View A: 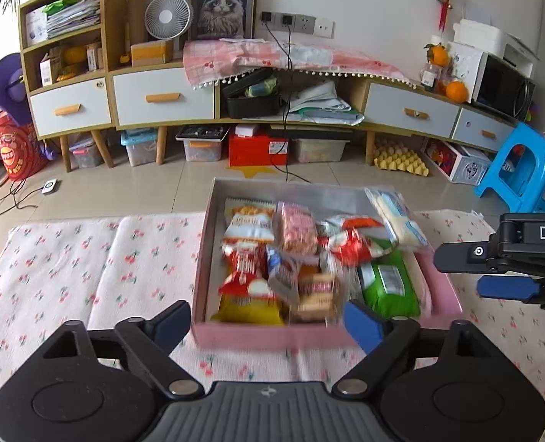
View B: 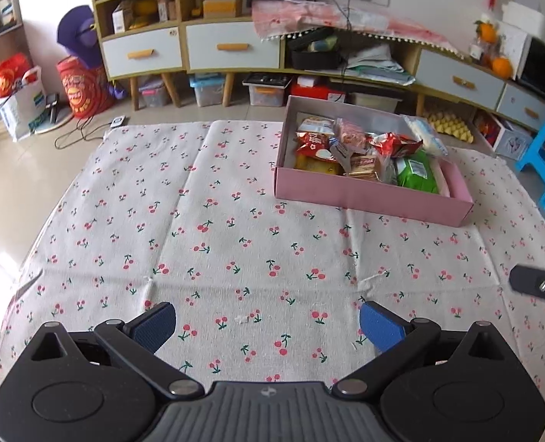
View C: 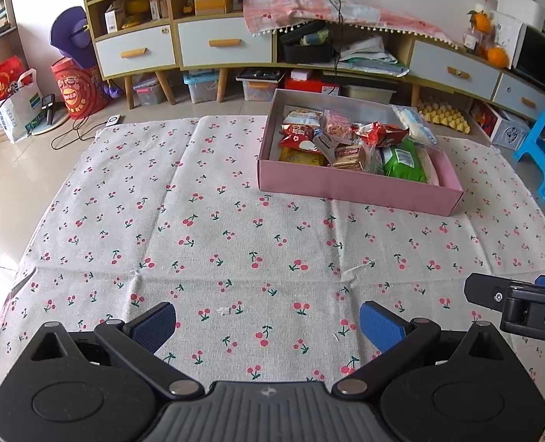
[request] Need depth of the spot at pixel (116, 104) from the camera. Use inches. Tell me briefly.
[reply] Approximately 47.8 inches.
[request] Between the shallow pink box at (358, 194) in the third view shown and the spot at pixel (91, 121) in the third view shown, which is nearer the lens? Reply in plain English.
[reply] Closer: the shallow pink box at (358, 194) in the third view shown
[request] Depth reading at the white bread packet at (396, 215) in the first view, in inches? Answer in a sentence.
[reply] The depth is 11.8 inches.
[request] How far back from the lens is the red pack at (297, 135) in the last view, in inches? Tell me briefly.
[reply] 12.5 inches.
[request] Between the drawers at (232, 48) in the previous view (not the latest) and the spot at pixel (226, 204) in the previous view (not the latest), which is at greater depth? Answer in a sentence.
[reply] It's the drawers at (232, 48) in the previous view (not the latest).
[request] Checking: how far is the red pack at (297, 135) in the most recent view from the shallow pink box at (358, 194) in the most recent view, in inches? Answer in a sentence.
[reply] I'd say 3.8 inches.
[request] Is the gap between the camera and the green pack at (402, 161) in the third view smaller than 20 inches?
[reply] yes
